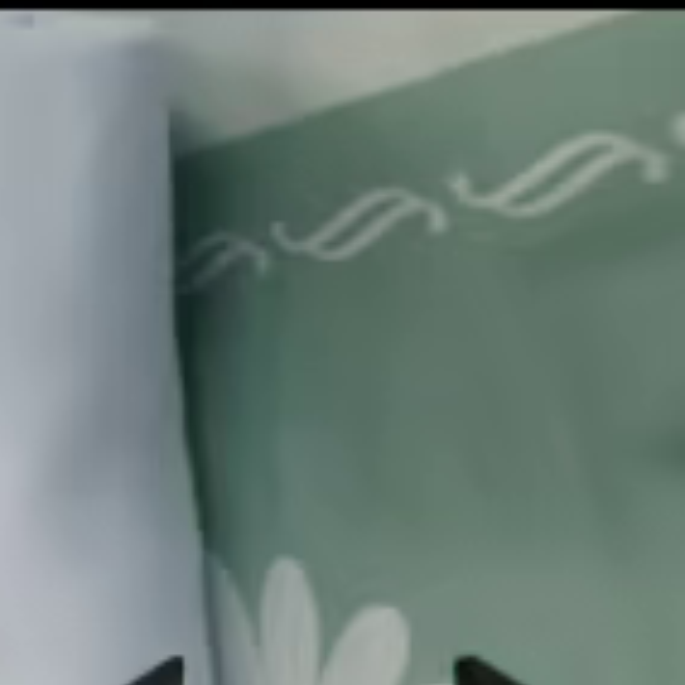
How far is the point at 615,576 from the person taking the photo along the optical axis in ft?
0.63

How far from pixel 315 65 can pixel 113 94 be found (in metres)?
0.04

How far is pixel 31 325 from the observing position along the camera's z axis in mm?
238

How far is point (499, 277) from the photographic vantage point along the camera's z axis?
0.626ft

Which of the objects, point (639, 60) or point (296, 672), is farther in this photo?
point (296, 672)

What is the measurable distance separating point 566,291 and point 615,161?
22mm

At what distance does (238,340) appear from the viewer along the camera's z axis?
8.88 inches

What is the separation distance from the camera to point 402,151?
19.5 cm

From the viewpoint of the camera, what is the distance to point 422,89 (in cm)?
19.0

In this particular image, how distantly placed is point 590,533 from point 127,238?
0.353 feet

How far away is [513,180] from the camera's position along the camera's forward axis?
7.29 inches

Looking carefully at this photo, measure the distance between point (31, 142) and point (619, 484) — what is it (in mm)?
133

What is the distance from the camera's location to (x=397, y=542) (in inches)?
8.53

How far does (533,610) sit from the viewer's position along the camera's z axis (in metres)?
0.20

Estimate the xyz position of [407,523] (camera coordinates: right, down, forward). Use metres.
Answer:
(0.013, 0.035, 0.214)

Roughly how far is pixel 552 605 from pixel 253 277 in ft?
0.28

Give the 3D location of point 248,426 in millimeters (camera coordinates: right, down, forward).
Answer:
(-20, 18, 230)

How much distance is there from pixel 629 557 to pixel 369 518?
5.3 centimetres

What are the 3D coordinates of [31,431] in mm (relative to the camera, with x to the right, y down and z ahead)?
(-69, 20, 244)

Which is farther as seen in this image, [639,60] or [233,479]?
[233,479]
